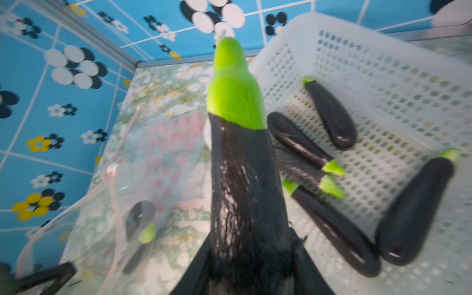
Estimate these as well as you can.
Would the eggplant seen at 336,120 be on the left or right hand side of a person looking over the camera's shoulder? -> Right.
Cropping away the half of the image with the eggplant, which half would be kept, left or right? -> Left.
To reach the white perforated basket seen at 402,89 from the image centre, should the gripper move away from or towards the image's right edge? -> Towards.
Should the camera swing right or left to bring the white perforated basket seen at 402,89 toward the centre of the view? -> Right.
